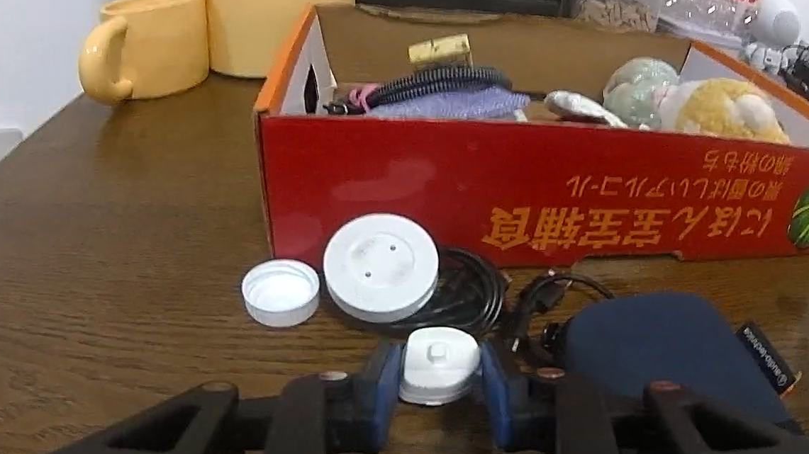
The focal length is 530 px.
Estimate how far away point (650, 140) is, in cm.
20.0
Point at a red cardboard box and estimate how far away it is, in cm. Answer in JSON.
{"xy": [560, 202], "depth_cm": 21.2}
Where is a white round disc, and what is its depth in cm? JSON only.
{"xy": [381, 271], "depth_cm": 18.3}
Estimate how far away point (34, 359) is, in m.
0.16
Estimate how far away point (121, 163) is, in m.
0.29
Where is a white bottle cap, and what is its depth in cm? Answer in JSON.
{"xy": [280, 292], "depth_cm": 19.2}
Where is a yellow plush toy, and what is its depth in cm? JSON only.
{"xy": [727, 110], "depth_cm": 24.9}
